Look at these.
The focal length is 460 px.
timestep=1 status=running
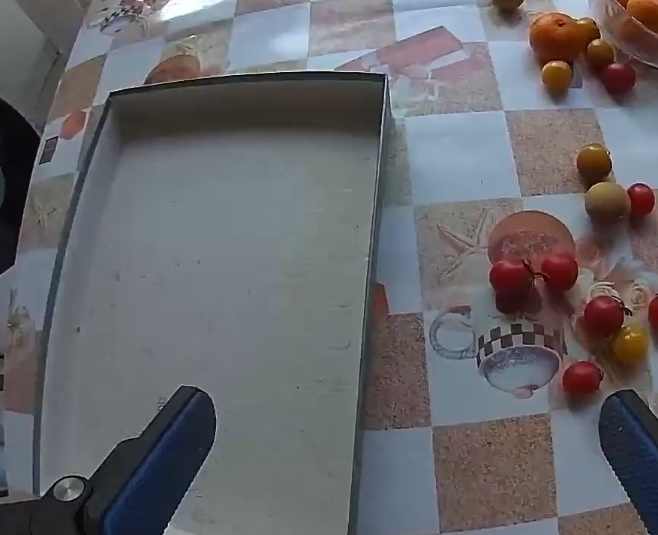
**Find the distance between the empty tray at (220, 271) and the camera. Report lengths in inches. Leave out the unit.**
11

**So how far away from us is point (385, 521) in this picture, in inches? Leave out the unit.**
9

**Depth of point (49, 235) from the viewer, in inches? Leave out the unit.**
13

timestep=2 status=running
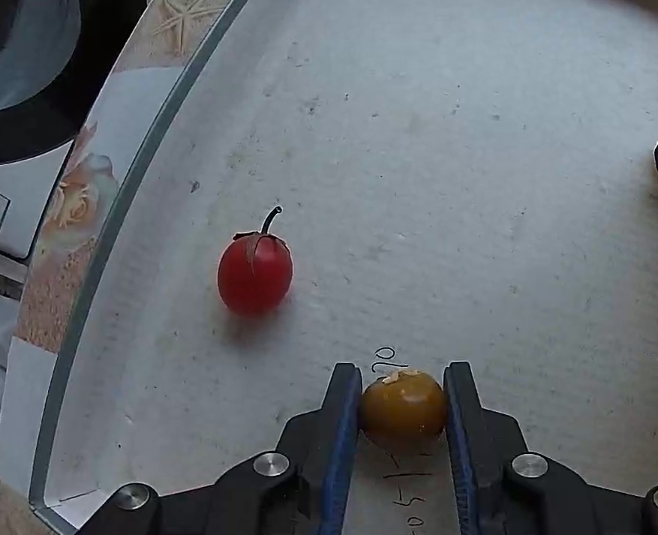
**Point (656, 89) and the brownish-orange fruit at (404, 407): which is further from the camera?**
point (656, 89)

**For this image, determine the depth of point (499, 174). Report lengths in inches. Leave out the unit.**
6

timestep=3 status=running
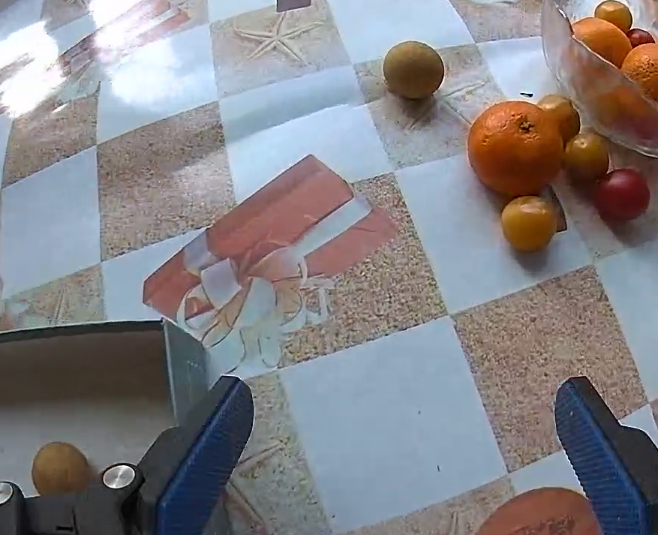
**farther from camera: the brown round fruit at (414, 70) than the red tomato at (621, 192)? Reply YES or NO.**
YES

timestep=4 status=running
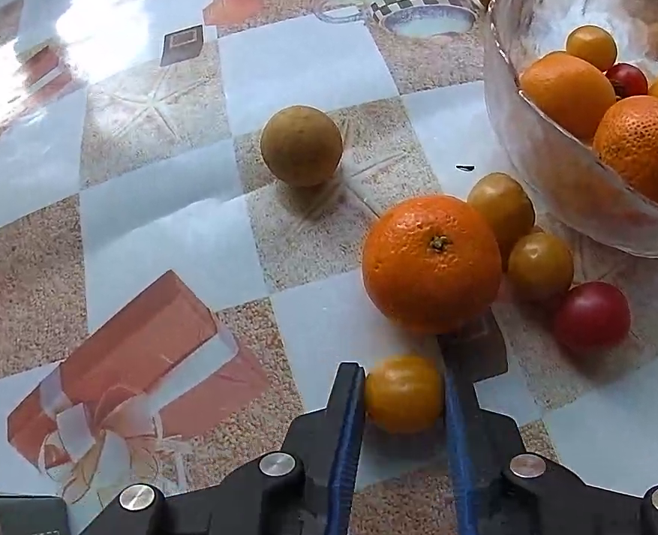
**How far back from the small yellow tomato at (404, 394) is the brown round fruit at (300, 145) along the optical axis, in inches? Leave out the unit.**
1

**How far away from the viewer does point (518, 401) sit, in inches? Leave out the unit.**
5

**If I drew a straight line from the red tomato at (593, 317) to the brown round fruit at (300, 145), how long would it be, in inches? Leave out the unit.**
4

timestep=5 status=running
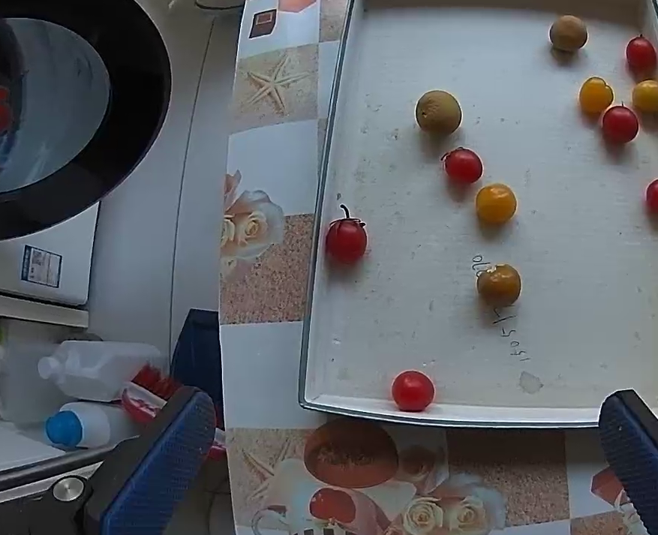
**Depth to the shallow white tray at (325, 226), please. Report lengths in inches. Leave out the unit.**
10

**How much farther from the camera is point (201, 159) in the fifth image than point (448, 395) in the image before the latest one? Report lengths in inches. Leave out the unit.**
33

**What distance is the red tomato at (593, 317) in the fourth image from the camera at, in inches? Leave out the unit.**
5

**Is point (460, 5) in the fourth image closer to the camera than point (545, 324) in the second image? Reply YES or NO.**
NO

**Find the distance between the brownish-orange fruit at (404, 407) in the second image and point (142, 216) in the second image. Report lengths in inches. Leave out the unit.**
4

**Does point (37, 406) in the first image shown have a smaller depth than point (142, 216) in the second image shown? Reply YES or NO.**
NO

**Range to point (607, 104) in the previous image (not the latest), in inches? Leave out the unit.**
5

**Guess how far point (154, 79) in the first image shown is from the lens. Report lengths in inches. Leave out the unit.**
14

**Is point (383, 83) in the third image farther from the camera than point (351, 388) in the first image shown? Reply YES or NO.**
NO

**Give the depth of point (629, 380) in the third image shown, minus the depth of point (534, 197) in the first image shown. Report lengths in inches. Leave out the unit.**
-4

